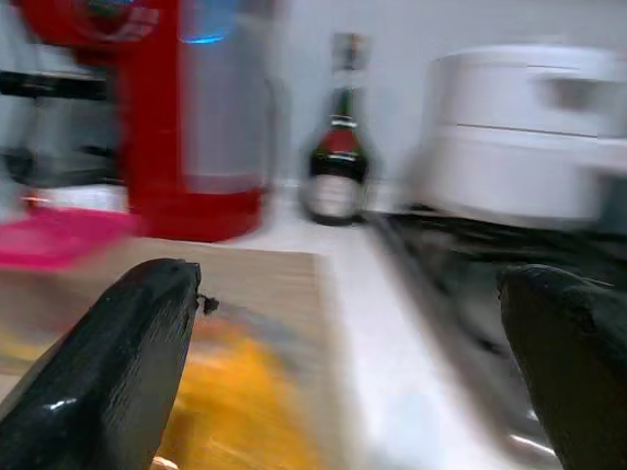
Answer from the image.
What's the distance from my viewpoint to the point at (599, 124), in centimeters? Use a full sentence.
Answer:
In this image, the depth of the point at (599, 124) is roughly 39.9 cm.
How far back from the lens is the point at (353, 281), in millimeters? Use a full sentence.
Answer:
The point at (353, 281) appears at a camera distance of 372 mm.
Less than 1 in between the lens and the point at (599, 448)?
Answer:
nope
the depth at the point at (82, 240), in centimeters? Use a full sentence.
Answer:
Along the camera's viewing axis, the point at (82, 240) is 22.0 cm out.
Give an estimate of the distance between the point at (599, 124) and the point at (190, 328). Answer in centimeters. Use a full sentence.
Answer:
The vector from the point at (599, 124) to the point at (190, 328) has a length of 43.5 cm.
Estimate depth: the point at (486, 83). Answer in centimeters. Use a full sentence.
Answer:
Looking through the camera, the point at (486, 83) is about 42.2 cm away.
